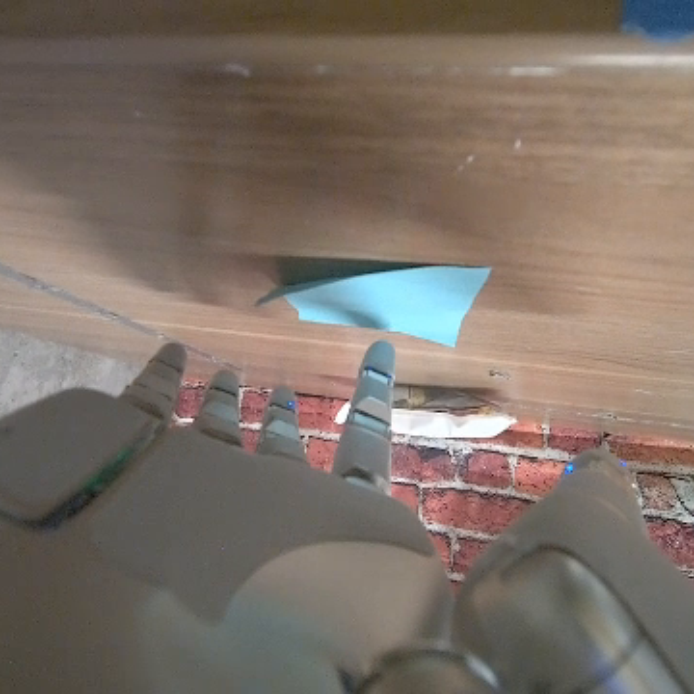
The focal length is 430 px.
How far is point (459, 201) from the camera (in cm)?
9.3
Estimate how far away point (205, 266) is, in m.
0.160
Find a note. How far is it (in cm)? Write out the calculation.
Position in the image: (390, 299)
Edge pixels: (263, 297), (469, 307)
Size in the image = √((469 − 263)² + (307 − 297)²) = 206 px
True size ≈ 8.3 cm
Distance = focal length × true size ÷ size in the image = 430 × 8.3 ÷ 206 = 17.3 cm
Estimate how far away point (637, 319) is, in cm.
15.1
